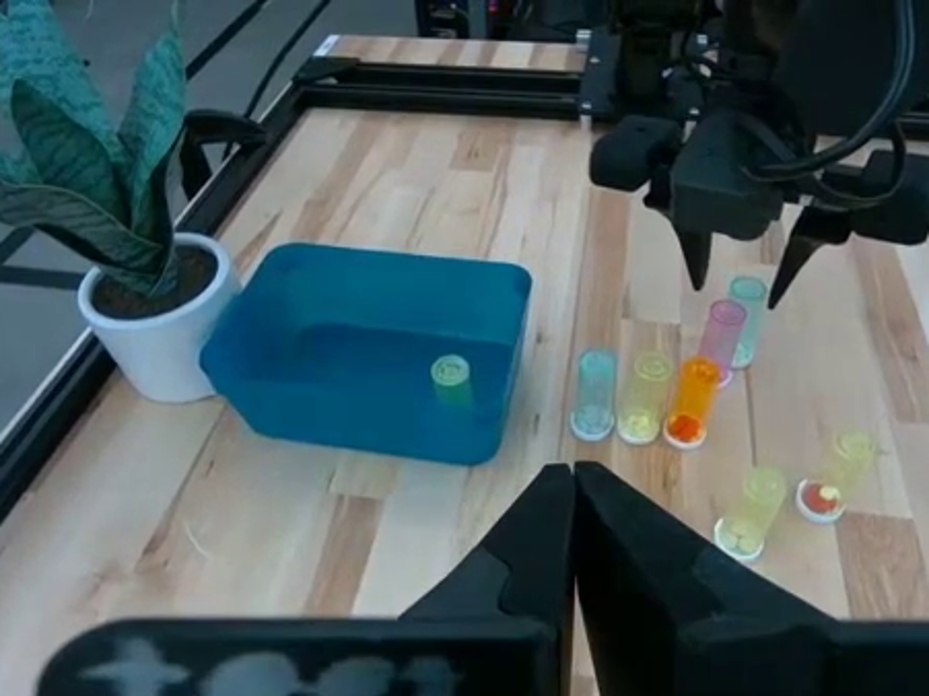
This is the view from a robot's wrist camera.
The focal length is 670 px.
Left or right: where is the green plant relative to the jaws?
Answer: Left
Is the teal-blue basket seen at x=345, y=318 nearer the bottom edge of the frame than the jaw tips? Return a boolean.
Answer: False
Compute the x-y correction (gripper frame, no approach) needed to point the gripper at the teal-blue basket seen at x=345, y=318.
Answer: 139 millimetres to the left, 72 millimetres down
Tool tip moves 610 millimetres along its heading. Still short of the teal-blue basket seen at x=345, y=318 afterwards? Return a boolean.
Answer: False
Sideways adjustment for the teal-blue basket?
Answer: 139 millimetres to the left
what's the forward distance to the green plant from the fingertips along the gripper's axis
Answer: Around 228 millimetres
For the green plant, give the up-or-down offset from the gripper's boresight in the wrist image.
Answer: 28 millimetres up
